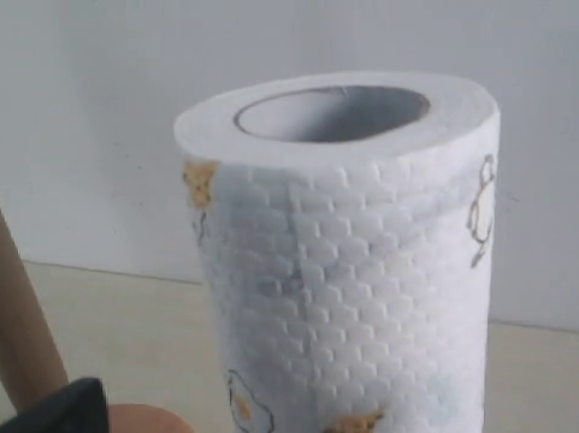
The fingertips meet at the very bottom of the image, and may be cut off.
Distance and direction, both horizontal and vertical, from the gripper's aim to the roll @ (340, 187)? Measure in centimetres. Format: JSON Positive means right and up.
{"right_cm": -0.2, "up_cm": 4.4}

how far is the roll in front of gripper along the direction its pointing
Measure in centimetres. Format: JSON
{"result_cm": 1.9}

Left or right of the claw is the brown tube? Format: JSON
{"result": "left"}

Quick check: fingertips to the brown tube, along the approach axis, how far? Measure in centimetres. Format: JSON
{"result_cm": 15.0}

